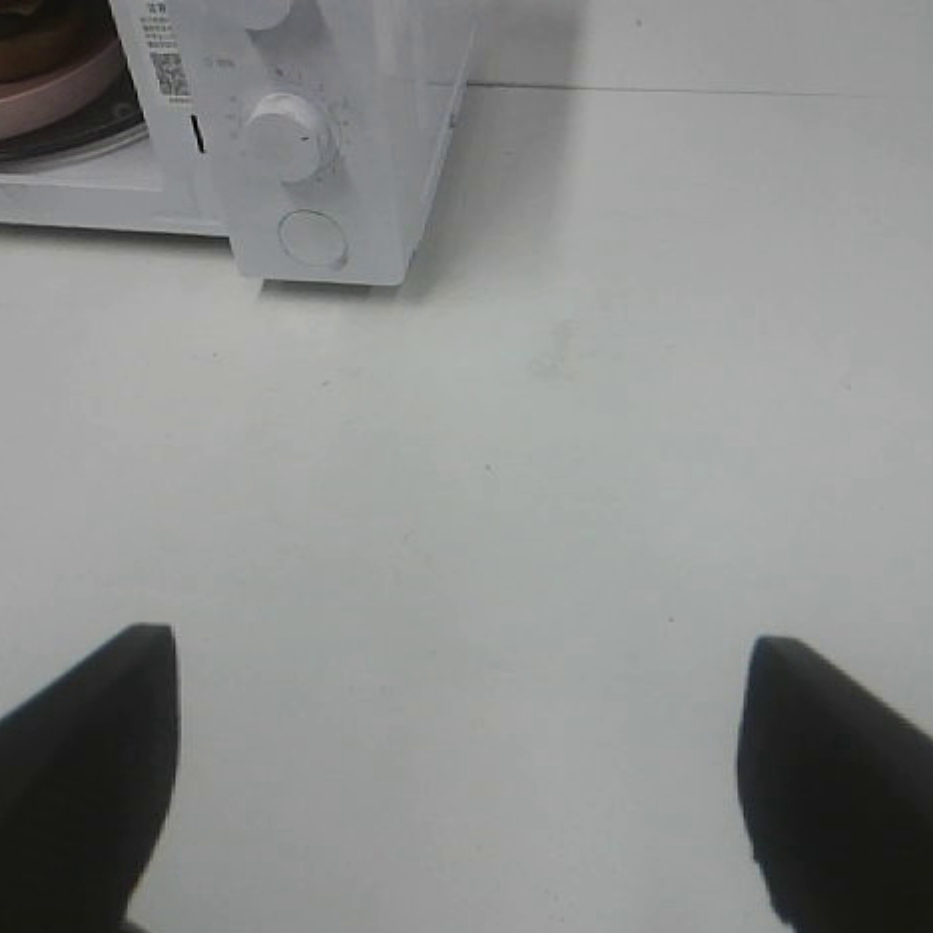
best vertical move in the frame to get away from the microwave located at column 280, row 128: down
The round button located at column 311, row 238 is out of line with the gripper, and to fix that it must be moved in the image to the right.
Looking at the microwave located at column 280, row 128, you'd find the gripper off to the right in this shot.
